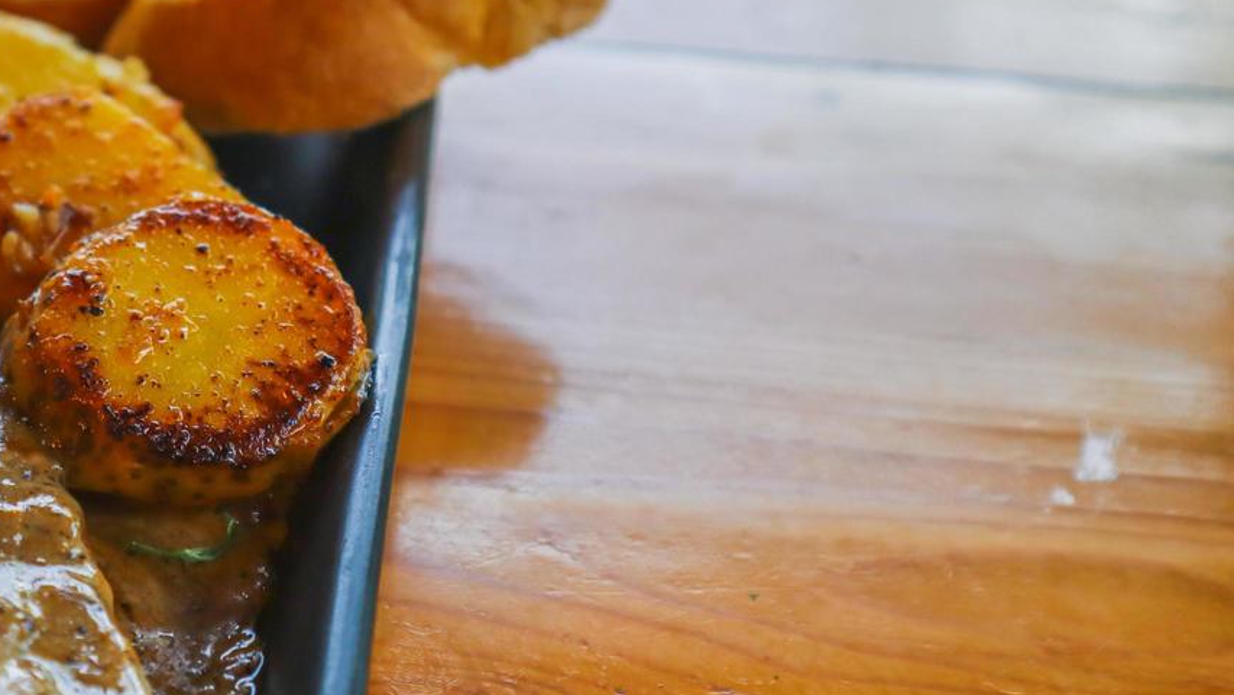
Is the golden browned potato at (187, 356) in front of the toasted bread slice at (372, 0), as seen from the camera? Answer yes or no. yes
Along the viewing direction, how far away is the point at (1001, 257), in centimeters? 40.9 cm
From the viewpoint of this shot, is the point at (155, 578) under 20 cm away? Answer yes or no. no
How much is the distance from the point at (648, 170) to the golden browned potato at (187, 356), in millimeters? 138 mm
